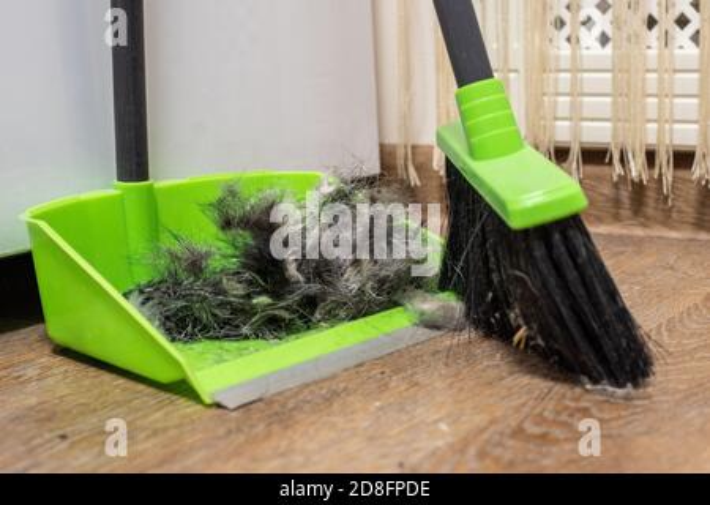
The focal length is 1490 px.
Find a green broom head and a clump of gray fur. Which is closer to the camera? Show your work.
Green broom head: at (530, 250), depth ~ 87.1 cm
Clump of gray fur: at (265, 280), depth ~ 100.2 cm
Comparison: 87.1 < 100.2
Answer: green broom head
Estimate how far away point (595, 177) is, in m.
1.249
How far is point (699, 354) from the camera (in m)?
0.918
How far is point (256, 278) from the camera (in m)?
0.999
